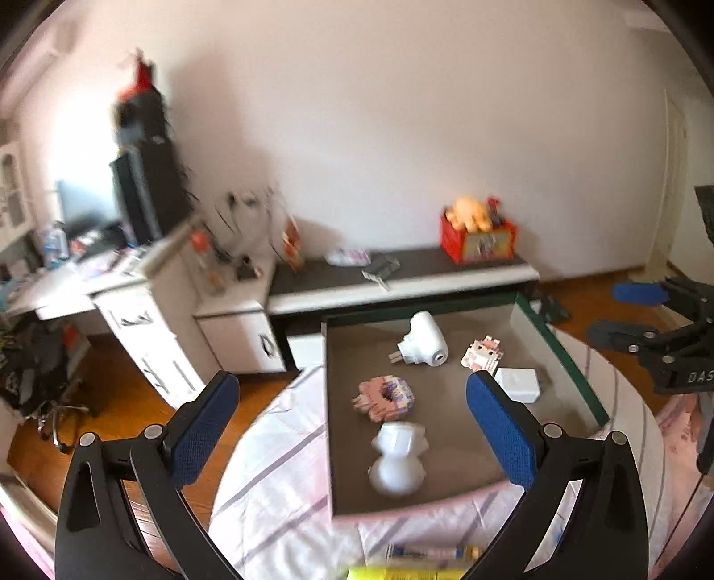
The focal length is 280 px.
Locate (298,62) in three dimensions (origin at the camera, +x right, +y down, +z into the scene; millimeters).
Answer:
(-201, -908, 784)

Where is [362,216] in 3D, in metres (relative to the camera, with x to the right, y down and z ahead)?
(0.056, -0.341, 1.187)

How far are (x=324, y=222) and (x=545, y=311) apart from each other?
53.70 inches

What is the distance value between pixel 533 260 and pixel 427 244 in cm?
77.3

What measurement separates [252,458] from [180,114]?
124.9 cm

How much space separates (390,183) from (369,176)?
99 mm

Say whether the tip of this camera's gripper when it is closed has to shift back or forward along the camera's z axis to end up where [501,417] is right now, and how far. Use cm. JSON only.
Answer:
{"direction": "back", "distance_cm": 5.6}

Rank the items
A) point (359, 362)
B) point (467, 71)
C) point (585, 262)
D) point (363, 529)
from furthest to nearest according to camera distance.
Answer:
point (585, 262)
point (467, 71)
point (359, 362)
point (363, 529)

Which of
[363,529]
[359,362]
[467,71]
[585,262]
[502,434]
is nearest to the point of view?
[502,434]

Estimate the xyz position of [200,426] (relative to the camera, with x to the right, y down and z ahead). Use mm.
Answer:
(-48, 43, 72)

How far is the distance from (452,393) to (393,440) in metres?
0.120

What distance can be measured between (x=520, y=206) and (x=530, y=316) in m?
1.239

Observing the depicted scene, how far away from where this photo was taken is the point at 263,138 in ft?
3.095

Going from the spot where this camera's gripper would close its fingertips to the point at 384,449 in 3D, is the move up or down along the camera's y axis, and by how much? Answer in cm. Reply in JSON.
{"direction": "down", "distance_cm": 9.5}

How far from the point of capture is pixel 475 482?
0.643 feet

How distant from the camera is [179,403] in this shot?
0.993 m

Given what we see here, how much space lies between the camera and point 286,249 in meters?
1.120

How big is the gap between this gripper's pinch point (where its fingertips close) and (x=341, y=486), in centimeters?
15.6

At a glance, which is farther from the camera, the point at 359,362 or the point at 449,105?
the point at 449,105

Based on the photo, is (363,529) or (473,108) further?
(473,108)

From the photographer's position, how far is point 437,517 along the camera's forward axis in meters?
0.176

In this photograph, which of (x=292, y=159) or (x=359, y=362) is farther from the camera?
(x=292, y=159)

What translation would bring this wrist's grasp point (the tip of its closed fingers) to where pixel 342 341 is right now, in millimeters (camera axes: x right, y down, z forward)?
(-9, 26, 215)

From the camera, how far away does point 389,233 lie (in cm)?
124.6

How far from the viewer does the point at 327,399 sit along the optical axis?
0.806ft

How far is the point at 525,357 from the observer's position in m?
0.311

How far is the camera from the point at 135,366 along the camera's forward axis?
1.237 metres
